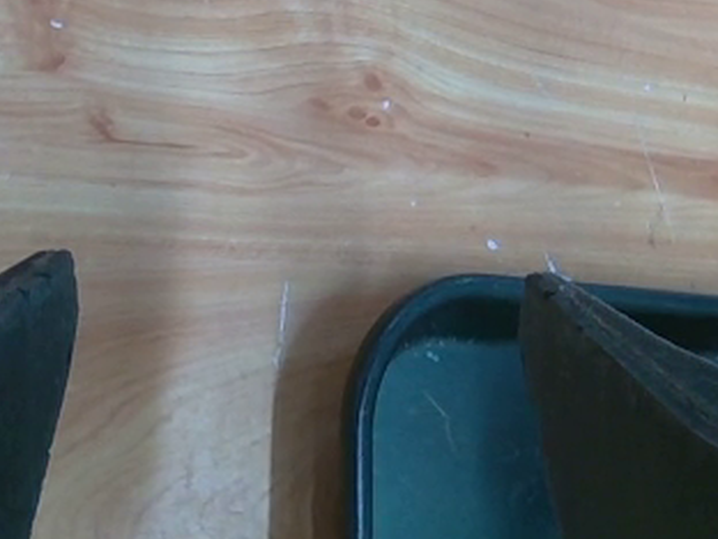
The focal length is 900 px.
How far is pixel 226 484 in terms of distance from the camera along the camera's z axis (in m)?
0.218

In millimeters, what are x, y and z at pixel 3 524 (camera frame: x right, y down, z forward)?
(-46, 33, 118)

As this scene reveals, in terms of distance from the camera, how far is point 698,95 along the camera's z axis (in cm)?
31.6

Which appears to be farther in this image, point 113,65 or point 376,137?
point 376,137

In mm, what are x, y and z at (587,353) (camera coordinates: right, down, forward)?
(29, 10, 118)

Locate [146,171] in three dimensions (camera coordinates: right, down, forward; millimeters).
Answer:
(-52, -24, 214)

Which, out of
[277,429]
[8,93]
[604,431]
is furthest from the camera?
[277,429]

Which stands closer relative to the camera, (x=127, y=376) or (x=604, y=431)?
(x=604, y=431)

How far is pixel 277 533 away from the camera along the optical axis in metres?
0.223

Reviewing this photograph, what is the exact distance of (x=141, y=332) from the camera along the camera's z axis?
0.689 feet

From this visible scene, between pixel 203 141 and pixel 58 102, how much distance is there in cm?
3.7

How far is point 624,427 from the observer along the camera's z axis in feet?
0.346

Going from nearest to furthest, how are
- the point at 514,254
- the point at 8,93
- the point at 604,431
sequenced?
the point at 604,431
the point at 8,93
the point at 514,254

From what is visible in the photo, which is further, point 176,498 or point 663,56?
point 663,56

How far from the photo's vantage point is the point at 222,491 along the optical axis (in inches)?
8.53

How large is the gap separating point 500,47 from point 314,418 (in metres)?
0.126

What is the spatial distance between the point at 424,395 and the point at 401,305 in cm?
3.7

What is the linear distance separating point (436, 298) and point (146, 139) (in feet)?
0.264

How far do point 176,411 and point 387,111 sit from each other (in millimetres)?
100

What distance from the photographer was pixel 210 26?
22.6 centimetres

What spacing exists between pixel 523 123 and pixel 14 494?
196 mm

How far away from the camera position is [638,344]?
112 millimetres

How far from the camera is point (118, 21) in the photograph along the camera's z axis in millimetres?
213
